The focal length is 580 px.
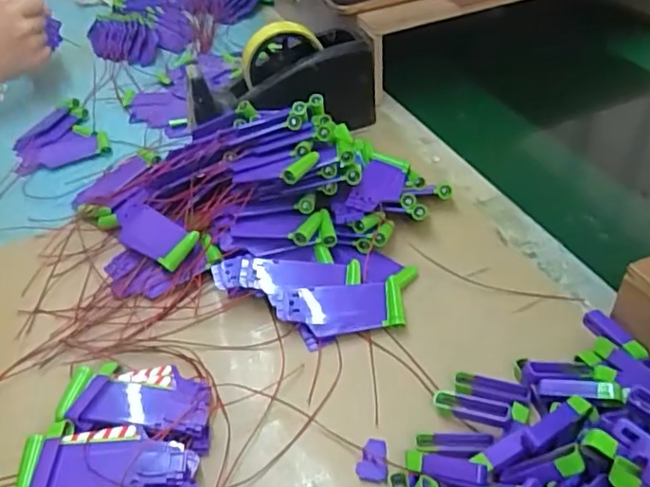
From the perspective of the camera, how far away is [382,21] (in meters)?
0.62

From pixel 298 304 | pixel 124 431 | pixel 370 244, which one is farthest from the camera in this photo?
pixel 370 244

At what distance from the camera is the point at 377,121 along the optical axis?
2.104 ft

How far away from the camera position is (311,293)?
42.1 cm

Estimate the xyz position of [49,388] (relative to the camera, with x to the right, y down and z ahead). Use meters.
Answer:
(-0.193, 0.102, 0.409)

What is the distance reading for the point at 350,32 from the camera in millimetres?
604

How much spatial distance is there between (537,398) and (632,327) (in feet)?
0.28

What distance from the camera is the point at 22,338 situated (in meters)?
0.44

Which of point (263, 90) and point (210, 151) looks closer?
point (210, 151)

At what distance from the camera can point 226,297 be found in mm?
450

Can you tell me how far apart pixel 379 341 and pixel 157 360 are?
158mm

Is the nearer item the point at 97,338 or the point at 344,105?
the point at 97,338

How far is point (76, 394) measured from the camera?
0.36 meters

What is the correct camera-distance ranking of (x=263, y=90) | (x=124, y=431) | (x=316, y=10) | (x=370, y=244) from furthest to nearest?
(x=316, y=10) → (x=263, y=90) → (x=370, y=244) → (x=124, y=431)

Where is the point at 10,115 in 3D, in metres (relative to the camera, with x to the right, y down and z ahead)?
(-0.379, -0.155, 0.703)

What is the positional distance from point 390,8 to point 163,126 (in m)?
0.28

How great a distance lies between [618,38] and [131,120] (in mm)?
622

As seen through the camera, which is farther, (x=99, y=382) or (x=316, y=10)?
(x=316, y=10)

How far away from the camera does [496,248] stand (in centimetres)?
46.6

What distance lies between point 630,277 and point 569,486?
146 millimetres

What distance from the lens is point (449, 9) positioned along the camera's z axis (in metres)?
0.62

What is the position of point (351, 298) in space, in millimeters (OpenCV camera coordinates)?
(19, 40, 419)

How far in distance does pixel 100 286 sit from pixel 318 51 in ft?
0.99
